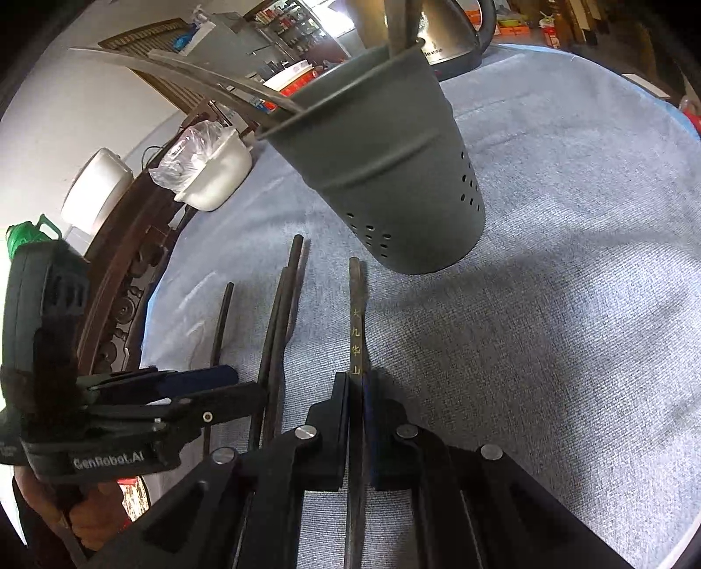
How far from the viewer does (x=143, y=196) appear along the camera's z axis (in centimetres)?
47.1

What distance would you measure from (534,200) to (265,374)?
19.0 centimetres

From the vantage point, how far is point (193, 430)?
0.332ft

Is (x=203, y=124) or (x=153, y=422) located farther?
(x=203, y=124)

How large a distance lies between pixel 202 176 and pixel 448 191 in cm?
44.0

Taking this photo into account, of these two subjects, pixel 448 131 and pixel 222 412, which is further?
pixel 222 412

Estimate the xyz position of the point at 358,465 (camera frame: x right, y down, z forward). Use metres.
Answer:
(0.002, 0.071, 0.108)

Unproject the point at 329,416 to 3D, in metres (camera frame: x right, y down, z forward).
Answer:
(-0.009, 0.037, 0.089)

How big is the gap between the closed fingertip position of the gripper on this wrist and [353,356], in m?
0.013

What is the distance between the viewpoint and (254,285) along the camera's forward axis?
22.6 cm

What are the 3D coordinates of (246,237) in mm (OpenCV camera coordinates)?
(-124, -82, 286)

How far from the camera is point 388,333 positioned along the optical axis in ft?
0.435

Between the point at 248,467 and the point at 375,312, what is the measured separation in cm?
10.0

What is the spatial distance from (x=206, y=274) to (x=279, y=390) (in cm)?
23.5

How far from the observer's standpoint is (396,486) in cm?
6.6

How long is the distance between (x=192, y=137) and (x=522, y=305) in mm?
514

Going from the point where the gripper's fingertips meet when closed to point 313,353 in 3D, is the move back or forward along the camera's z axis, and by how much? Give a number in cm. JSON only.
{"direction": "forward", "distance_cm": 2.1}

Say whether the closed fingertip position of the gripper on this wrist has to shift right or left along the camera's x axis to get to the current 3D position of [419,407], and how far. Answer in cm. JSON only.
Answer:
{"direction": "right", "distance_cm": 2.7}

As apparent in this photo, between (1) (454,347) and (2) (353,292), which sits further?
(2) (353,292)

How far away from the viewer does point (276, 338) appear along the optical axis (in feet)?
0.547

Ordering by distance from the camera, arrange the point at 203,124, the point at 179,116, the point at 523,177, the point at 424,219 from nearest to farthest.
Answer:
the point at 424,219, the point at 523,177, the point at 203,124, the point at 179,116

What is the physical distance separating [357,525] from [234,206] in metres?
0.437

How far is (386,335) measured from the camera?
133 mm

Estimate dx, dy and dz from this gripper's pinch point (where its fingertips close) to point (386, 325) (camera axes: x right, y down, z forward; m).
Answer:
(0.015, -0.028, 0.006)

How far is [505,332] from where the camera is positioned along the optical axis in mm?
101

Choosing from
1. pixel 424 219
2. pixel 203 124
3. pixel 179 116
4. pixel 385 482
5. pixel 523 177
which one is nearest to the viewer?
pixel 385 482

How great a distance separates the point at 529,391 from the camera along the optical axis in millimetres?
86
